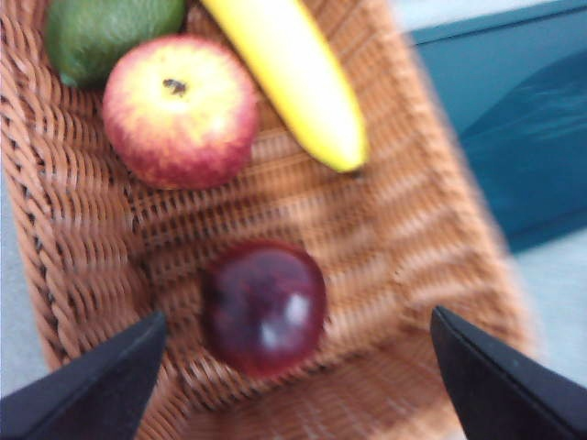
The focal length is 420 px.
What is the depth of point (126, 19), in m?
0.20
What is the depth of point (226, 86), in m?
0.18
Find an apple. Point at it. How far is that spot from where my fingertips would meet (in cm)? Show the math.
Where the fingertips would meet: at (303, 320), depth ≈ 12.3 cm
Apple: at (179, 110), depth ≈ 17.4 cm
Forward = object depth − fingertip depth = 17.4 − 12.3 = 5.1 cm
Right of the fingertips ≈ -5.1 cm
Down from the fingertips ≈ -7.6 cm
Distance = √(forward² + right² + down²) = √(5.1² + (-5.1)² + (-7.6)²) = 10.5 cm
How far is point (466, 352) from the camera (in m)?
0.10
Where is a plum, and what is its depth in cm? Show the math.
Pixel: (264, 307)
Edge pixels: (259, 377), (268, 241)
Size in the image = √((268 − 259)² + (377 − 241)²) = 136 px
Physical size ≈ 5.8 cm
Depth = focal length × physical size / size in the image = 420 × 5.8 / 136 = 17.9 cm
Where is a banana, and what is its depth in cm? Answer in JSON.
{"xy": [289, 78], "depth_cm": 21.5}
